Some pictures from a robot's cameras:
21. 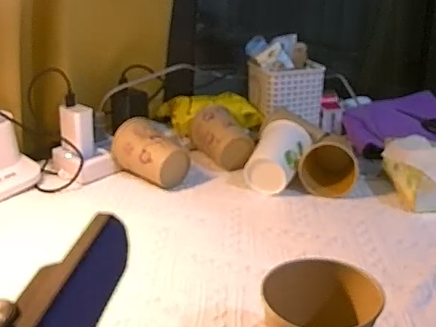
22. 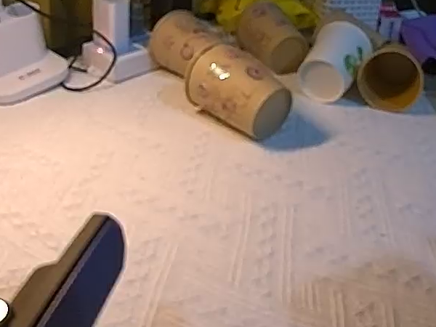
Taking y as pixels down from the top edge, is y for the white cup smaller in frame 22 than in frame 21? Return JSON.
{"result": "yes"}
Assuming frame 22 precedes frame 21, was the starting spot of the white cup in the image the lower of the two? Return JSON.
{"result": "no"}
